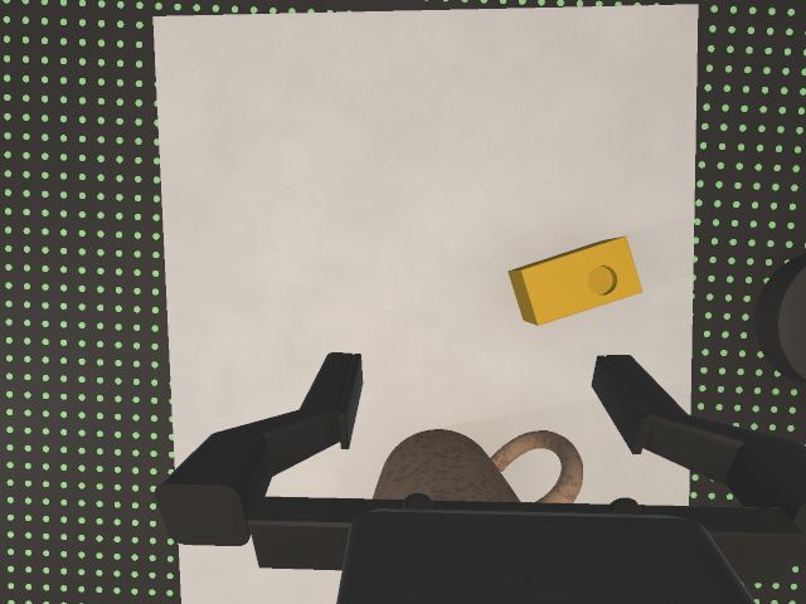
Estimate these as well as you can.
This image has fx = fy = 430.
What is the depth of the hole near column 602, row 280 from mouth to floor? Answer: 0.6 cm.
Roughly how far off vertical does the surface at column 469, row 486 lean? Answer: 2 degrees.
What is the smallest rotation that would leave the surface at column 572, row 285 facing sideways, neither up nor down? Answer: 90 degrees.
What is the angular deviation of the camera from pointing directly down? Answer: 3 degrees.
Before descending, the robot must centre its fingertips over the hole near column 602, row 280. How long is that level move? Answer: 9.6 cm.
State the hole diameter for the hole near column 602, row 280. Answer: 1.7 cm.
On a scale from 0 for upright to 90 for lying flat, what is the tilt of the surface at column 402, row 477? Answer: 3 degrees.
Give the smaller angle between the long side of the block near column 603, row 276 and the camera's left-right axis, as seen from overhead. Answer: 18 degrees.
